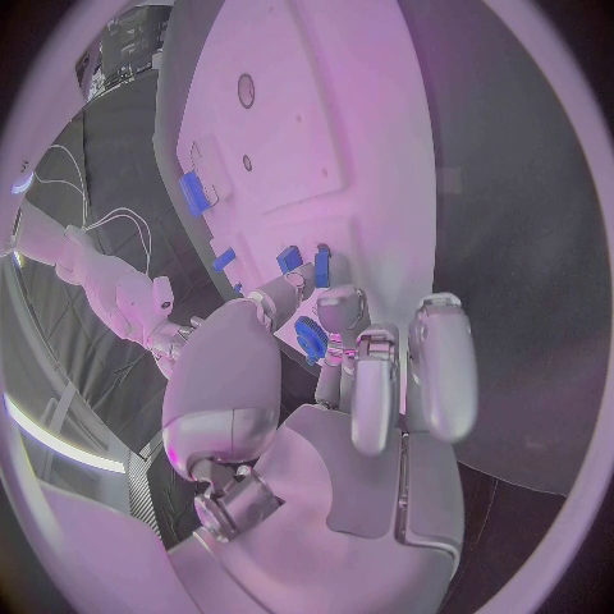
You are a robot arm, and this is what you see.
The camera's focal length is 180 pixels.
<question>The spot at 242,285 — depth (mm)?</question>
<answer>About 313 mm.</answer>
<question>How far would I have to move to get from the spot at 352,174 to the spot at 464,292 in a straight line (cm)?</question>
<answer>About 9.1 cm.</answer>
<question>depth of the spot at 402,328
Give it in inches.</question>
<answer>About 5.1 in.</answer>
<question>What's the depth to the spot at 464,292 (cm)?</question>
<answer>About 8.4 cm.</answer>
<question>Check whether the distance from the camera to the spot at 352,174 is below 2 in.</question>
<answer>No.</answer>
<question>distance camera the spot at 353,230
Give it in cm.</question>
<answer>About 11.1 cm.</answer>
